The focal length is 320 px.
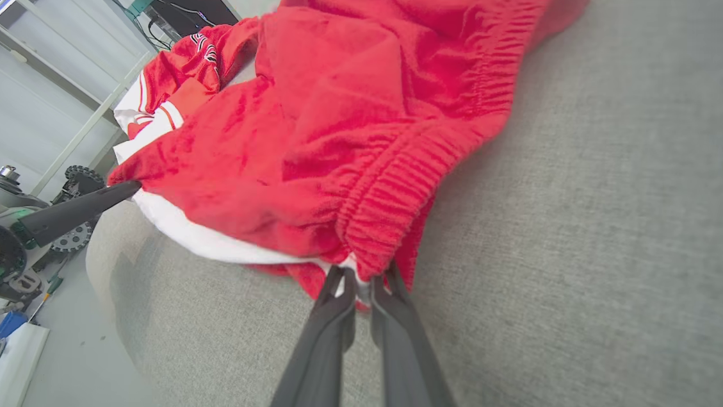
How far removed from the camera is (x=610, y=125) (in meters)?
0.11

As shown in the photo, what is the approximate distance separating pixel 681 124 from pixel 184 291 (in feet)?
0.86

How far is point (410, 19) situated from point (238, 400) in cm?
20.9

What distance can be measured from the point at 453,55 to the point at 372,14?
7.1cm

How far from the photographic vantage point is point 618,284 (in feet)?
0.28

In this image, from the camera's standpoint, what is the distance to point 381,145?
0.11 m

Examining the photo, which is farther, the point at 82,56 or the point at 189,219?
the point at 82,56

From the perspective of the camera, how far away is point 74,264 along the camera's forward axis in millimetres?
1430

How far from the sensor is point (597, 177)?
0.10 metres

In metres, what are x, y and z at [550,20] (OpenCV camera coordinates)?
(0.088, -0.086, 0.151)

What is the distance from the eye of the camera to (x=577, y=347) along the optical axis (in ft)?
0.27

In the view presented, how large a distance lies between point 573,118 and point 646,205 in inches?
1.73

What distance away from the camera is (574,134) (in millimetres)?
118

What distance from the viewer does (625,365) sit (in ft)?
0.25

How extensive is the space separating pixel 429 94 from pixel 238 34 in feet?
1.10

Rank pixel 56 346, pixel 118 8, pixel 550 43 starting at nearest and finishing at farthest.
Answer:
pixel 550 43 → pixel 56 346 → pixel 118 8

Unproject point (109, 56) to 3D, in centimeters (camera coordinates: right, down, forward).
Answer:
(-158.0, -92.5, 196.7)

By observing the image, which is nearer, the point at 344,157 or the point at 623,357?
the point at 623,357

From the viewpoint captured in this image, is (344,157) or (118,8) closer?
(344,157)

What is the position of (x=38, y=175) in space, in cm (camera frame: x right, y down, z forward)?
(-196.4, -17.5, 183.3)

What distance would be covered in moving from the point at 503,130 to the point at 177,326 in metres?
0.21

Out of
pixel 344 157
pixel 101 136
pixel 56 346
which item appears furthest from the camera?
pixel 101 136

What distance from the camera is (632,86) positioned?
0.12 metres
